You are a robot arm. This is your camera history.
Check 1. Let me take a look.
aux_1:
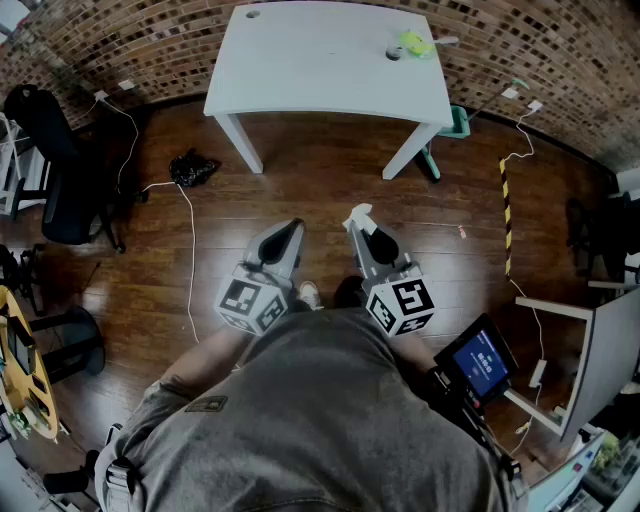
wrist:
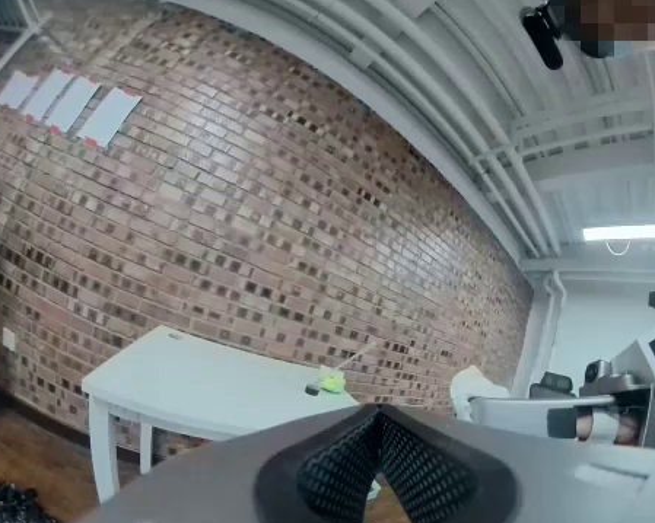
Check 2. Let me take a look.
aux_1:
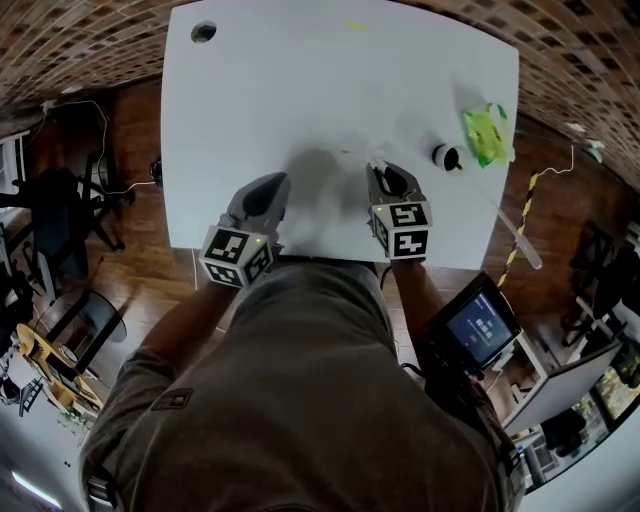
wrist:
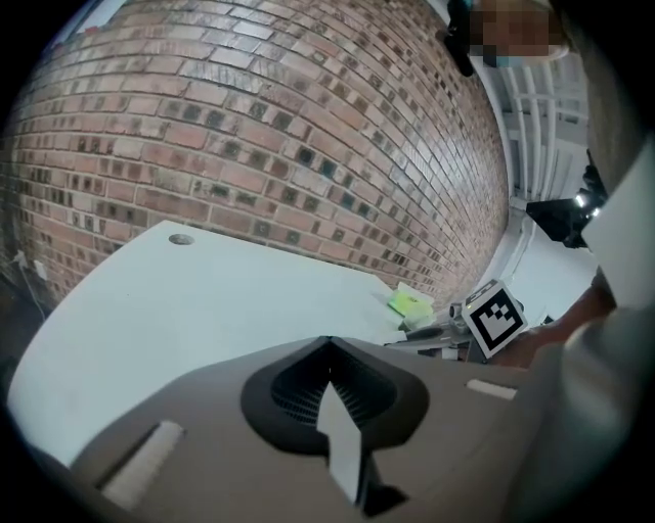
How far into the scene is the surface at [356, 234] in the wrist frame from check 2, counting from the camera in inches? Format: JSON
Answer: {"estimate_in": 22.7}
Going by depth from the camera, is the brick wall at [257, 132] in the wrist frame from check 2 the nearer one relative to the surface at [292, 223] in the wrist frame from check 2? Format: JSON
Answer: {"estimate": true}
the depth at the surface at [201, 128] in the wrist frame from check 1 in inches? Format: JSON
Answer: {"estimate_in": 38.2}
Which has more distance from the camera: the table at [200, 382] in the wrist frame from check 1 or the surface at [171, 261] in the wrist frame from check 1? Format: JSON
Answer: {"estimate": "surface at [171, 261] in the wrist frame from check 1"}
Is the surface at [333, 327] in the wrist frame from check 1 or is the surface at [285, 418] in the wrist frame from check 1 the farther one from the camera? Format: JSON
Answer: {"estimate": "surface at [333, 327] in the wrist frame from check 1"}
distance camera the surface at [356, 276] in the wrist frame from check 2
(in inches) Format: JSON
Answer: {"estimate_in": 22.7}
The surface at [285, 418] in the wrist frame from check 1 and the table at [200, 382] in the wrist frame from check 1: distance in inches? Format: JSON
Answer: {"estimate_in": 10.0}
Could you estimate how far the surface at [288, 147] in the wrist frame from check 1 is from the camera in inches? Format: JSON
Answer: {"estimate_in": 44.7}
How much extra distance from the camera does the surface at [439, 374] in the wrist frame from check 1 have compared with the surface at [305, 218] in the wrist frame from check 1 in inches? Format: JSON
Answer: {"estimate_in": 12.1}
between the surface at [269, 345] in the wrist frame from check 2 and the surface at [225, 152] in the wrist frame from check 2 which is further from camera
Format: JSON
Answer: {"estimate": "surface at [225, 152] in the wrist frame from check 2"}
